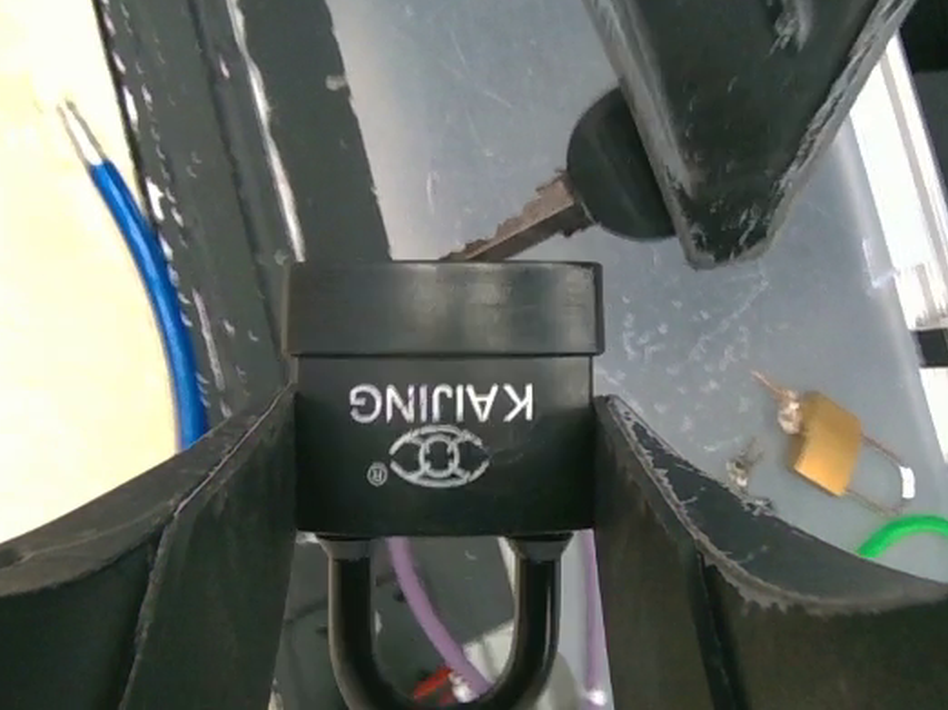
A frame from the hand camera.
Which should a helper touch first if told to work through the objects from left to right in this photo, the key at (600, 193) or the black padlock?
the black padlock
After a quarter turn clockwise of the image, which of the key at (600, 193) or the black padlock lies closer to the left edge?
the black padlock
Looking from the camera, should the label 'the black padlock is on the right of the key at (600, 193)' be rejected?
yes
